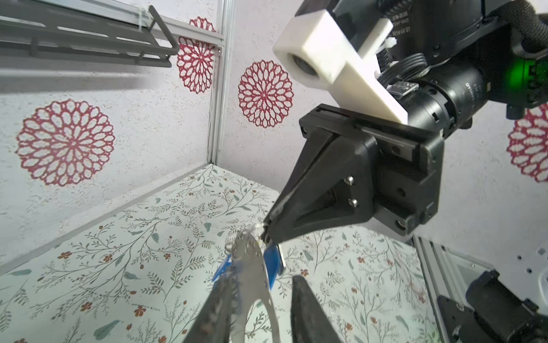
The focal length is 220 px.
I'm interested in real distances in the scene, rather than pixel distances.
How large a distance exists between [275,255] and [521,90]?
21.1cm

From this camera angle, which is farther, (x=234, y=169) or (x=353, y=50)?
(x=234, y=169)

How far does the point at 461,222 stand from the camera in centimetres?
64.9

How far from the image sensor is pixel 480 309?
0.374 meters

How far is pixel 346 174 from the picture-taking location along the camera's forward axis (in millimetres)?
143

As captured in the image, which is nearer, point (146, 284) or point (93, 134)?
point (146, 284)

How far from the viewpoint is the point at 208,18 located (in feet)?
2.131

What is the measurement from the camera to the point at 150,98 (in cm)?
55.8

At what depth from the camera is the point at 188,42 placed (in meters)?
0.612

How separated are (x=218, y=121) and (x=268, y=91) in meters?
0.222

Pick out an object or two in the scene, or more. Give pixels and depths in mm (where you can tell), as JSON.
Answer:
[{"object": "keyring", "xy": [254, 270]}, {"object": "keys", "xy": [276, 263], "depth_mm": 162}]

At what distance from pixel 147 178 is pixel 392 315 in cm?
67.5

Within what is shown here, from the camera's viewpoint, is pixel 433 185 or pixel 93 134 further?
pixel 93 134

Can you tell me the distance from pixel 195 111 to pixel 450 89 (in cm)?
70.3

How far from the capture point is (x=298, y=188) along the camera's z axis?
0.153 m

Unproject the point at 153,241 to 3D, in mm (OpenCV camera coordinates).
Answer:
(-263, 142, 468)

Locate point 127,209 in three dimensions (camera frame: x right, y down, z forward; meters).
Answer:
(-0.366, 0.089, 0.531)

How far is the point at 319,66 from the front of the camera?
107 mm
